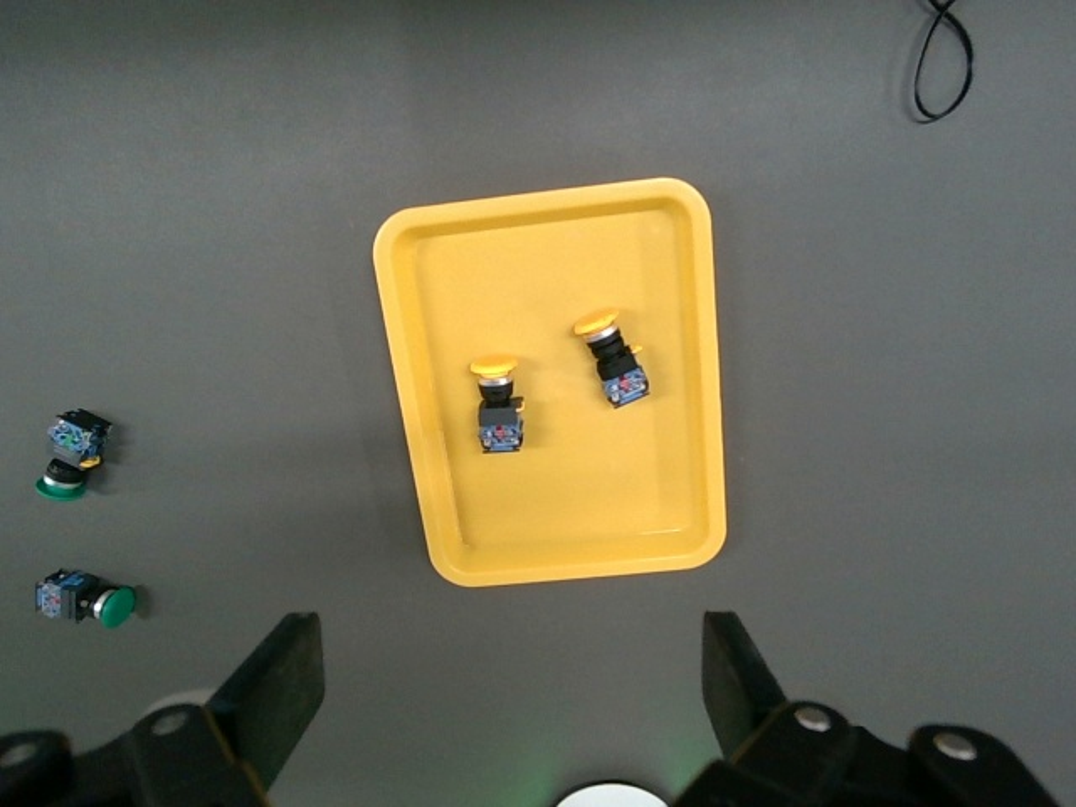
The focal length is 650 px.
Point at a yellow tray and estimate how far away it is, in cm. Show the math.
Position in the image: (611, 491)
Endpoints: (536, 194), (579, 576)
Apparent size = √((579 − 536)² + (576 − 194)²) = 384 px
True size ≈ 33.2 cm
Depth = focal length × true size / apparent size = 650 × 33.2 / 384 = 56.2 cm
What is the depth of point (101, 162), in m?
0.54
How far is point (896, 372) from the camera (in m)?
0.55
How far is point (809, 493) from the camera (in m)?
0.58
